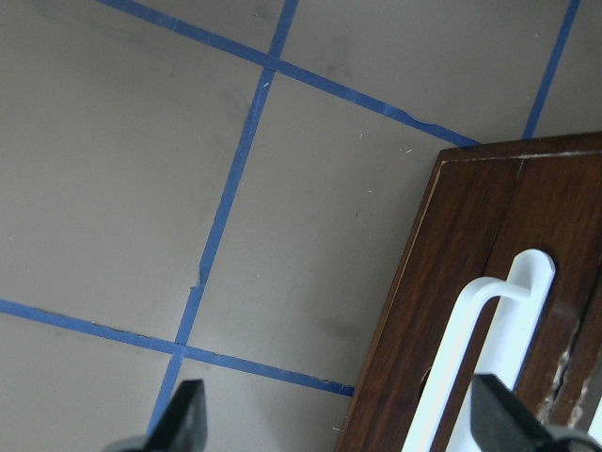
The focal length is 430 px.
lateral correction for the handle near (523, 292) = right
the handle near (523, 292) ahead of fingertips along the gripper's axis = 2.7 in
